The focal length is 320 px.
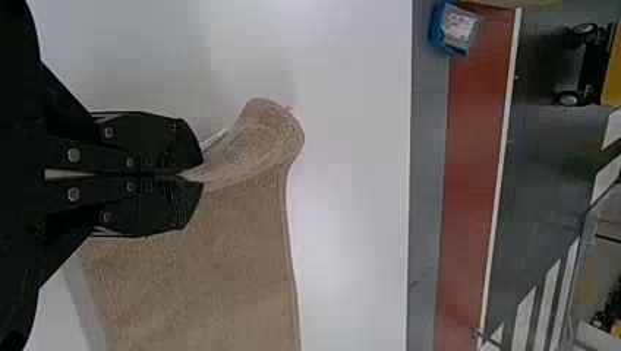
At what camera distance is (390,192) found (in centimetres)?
42.3

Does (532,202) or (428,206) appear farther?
(532,202)

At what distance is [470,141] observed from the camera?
7.439ft

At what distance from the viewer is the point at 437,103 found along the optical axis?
1896 millimetres

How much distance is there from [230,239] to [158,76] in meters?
0.151

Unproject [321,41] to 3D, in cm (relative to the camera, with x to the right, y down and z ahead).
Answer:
(1.1, -13.0, 31.0)

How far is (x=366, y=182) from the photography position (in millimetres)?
391

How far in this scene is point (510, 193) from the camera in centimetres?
295.6

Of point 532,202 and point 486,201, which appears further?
point 532,202

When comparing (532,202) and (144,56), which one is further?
(532,202)

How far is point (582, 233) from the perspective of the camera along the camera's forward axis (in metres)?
5.311

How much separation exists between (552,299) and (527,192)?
2777 millimetres

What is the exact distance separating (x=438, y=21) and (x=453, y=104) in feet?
1.868

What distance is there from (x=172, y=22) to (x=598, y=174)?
23.191 feet

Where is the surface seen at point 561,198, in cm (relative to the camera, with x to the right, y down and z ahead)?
(332.2, 31.8, 415.3)

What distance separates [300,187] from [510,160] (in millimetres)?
3046

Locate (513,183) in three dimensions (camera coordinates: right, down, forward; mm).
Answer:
(1894, 88, 2942)

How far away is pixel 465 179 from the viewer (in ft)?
7.596

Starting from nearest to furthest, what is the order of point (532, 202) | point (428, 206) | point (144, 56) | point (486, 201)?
1. point (144, 56)
2. point (428, 206)
3. point (486, 201)
4. point (532, 202)

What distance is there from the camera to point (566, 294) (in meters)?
5.335

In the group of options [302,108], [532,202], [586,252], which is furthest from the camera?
[586,252]

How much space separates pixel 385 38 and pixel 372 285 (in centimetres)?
32.1

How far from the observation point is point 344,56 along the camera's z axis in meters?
0.330
